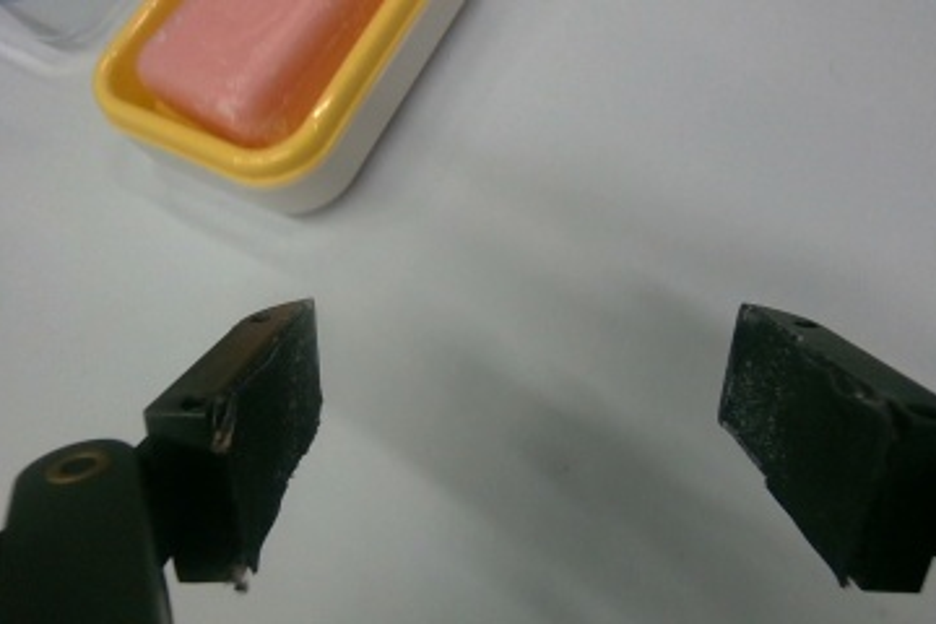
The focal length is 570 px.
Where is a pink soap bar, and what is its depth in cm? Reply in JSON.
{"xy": [240, 58], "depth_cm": 17.3}
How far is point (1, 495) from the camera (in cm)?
18.3
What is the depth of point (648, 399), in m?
0.162
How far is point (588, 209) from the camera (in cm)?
18.4
